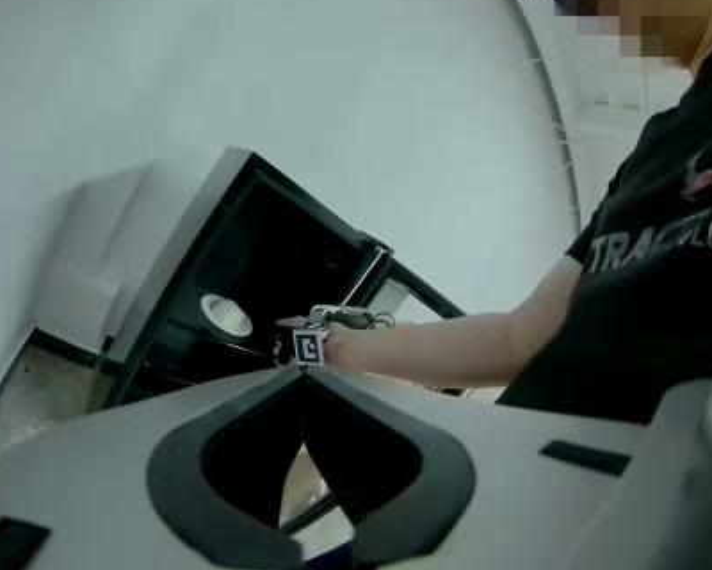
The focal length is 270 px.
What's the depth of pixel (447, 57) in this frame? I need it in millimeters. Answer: 1037 millimeters
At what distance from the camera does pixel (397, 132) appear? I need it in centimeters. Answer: 105.9 centimeters
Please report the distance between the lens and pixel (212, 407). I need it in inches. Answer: 2.8 inches
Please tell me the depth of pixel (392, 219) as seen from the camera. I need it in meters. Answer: 1.234 meters
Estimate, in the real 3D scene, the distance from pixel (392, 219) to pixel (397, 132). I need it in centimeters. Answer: 39.4 centimeters
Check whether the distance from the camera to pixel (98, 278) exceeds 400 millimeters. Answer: yes
